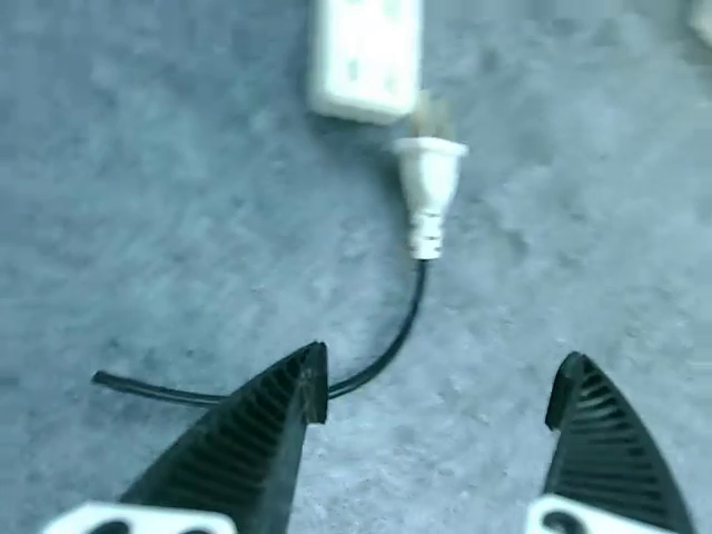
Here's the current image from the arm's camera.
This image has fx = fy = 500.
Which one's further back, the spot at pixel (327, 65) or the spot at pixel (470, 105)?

the spot at pixel (470, 105)

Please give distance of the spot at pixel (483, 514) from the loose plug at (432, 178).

12.3 cm

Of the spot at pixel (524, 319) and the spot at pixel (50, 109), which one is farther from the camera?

the spot at pixel (524, 319)

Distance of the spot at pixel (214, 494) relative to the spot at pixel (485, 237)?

12.6 cm

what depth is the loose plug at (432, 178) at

16.1 cm

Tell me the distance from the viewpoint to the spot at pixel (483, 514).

18.5 cm

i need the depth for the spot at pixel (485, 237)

17.7 cm

